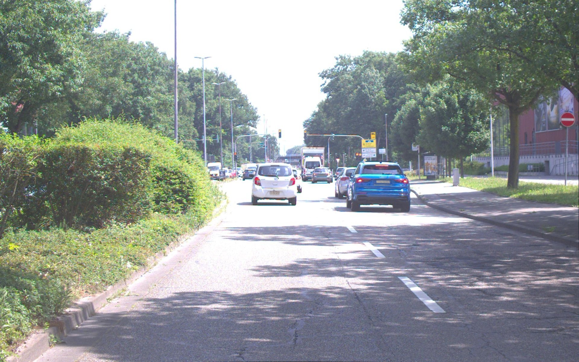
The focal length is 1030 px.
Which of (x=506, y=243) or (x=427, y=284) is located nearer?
(x=427, y=284)

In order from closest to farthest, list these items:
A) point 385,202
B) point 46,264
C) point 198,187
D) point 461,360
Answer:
point 461,360 → point 46,264 → point 198,187 → point 385,202

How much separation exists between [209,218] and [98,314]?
11.4 metres

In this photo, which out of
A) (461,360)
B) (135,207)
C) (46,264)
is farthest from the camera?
(135,207)

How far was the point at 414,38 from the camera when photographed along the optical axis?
46.3 meters

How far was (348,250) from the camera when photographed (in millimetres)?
17627

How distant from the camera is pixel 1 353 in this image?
7.01 metres

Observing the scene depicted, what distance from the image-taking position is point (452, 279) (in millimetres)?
13414

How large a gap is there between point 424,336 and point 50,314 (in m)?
3.23

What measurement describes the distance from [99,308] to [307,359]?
2.95 m

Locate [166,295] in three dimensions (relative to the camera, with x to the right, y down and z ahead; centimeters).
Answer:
(-138, 133, 1173)

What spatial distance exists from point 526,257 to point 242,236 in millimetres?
6456

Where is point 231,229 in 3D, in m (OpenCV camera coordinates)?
(-1.25, 1.14, 22.78)

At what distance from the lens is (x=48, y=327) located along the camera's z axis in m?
8.48

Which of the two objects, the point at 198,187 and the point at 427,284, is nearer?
the point at 427,284

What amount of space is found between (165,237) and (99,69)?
51633mm

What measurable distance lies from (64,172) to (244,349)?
994 cm

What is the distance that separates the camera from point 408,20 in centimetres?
4345

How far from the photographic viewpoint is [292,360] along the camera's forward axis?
7920 mm

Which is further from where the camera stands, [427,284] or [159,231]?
[159,231]

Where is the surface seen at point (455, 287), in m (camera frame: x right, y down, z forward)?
(2.04, 1.33, 12.56)

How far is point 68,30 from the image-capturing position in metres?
58.7

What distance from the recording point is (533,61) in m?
36.6
